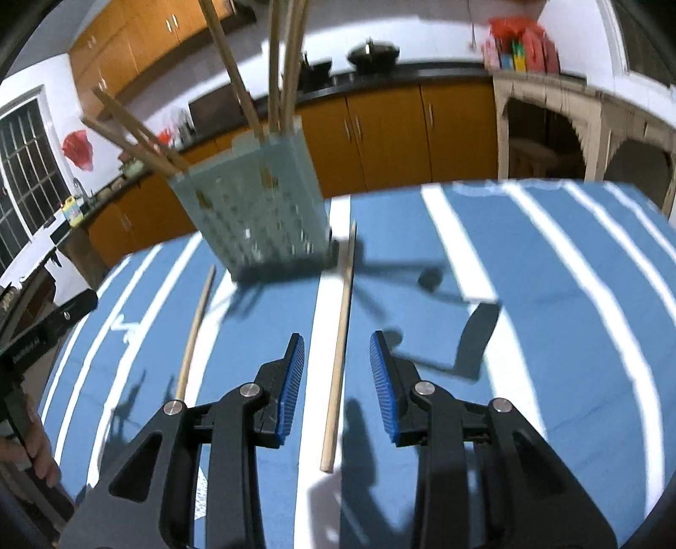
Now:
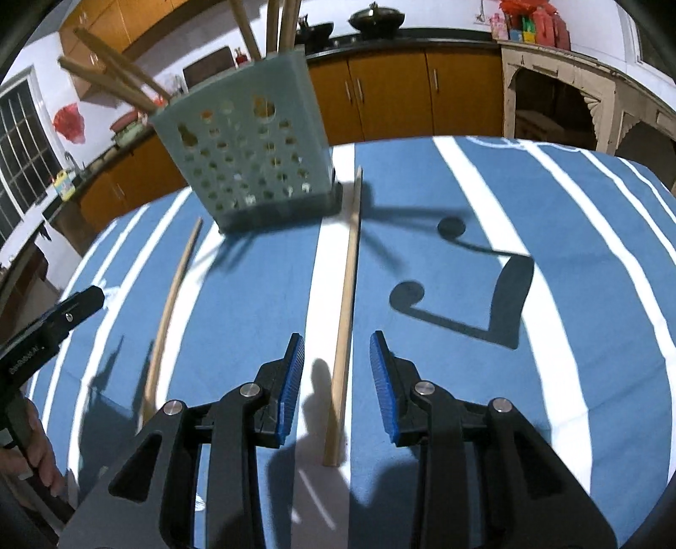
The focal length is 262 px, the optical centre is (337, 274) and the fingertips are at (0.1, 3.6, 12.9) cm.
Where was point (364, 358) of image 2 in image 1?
[356, 382]
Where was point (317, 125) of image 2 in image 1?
[313, 192]
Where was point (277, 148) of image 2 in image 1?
[281, 214]
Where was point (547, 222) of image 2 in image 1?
[520, 266]
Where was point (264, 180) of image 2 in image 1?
[271, 241]
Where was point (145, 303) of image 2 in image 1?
[166, 342]
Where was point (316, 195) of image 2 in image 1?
[315, 254]
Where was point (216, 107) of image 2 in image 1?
[228, 177]
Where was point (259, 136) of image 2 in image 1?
[265, 204]
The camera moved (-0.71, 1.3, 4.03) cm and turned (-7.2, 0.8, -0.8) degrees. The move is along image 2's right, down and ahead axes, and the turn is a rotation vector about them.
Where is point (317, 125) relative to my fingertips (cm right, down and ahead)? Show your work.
In image 1: (313, 192)
Lens distortion: too large to triangulate
Depth by eye ≈ 17.8 cm
Right of the camera ≈ -1.6 cm
Down from the camera ≈ -11.5 cm
From the fingertips = (right, down, depth) − fingertips = (-1.6, -11.5, 17.8) − (0.1, 3.6, 12.9) = (-1.7, -15.1, 4.9) cm
Between the fingers? no
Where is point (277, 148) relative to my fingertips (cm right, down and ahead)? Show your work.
In image 1: (281, 214)
Lens distortion: too large to triangulate
Depth by eye ≈ 17.6 cm
Right of the camera ≈ -4.5 cm
Down from the camera ≈ -9.5 cm
From the fingertips = (right, down, depth) − fingertips = (-4.5, -9.5, 17.6) − (0.1, 3.6, 12.9) = (-4.6, -13.1, 4.7) cm
Between the fingers? no
